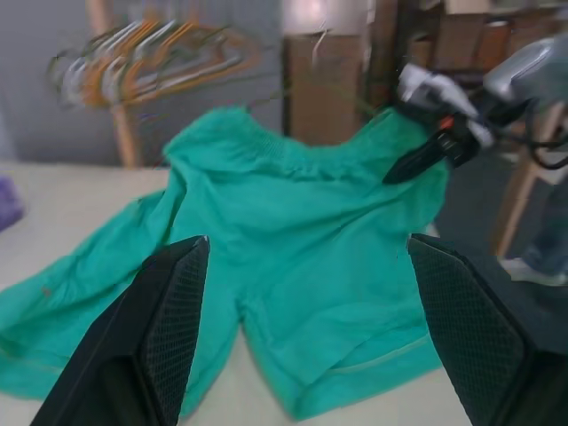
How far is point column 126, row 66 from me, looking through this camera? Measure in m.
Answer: 0.505 m
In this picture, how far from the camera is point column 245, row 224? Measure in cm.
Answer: 34.5 cm
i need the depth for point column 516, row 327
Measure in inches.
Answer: 2.4 in
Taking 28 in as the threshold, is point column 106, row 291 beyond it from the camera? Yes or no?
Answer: No
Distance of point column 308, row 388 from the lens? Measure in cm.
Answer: 24.6 cm
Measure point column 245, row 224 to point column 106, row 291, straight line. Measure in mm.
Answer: 142 mm
